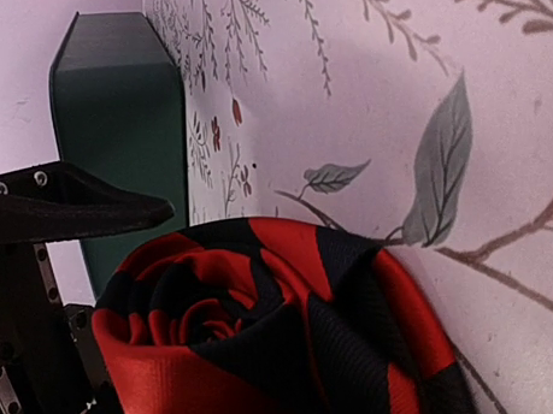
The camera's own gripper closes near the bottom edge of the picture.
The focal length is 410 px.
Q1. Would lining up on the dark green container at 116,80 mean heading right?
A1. no

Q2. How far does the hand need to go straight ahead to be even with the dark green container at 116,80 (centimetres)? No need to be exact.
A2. 19 centimetres

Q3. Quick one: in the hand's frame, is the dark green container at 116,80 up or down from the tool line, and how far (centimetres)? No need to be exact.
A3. 5 centimetres up

